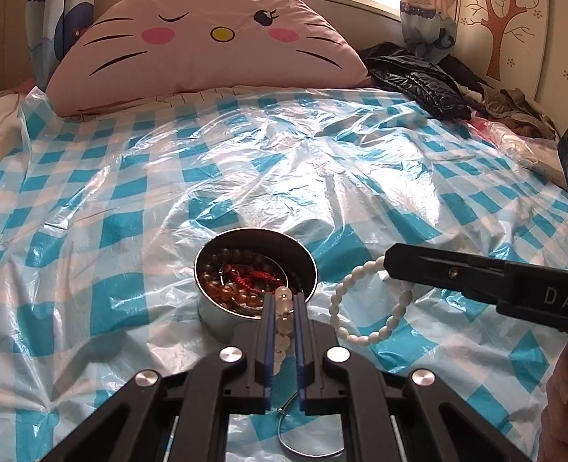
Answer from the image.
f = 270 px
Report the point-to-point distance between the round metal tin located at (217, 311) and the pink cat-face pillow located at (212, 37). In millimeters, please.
798 mm
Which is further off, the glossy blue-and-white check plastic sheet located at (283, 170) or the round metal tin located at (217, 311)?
the glossy blue-and-white check plastic sheet
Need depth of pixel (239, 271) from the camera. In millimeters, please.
236 mm
